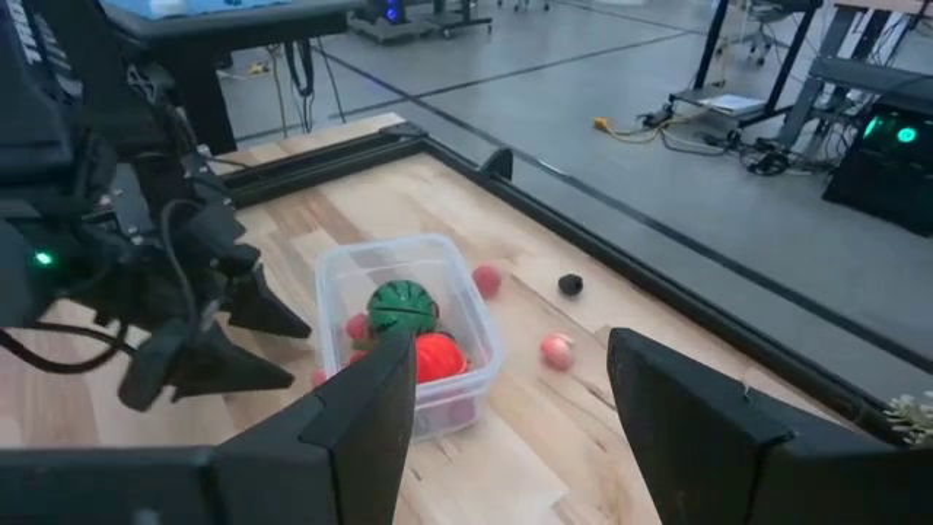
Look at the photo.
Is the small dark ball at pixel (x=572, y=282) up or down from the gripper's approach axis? Go down.
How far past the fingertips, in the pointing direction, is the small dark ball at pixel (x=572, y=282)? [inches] I'd say 14.5 inches.
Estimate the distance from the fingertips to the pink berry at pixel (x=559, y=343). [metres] About 0.324 metres.
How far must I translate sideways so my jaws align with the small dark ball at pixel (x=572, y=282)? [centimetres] From here, 9.9 centimetres to the right.
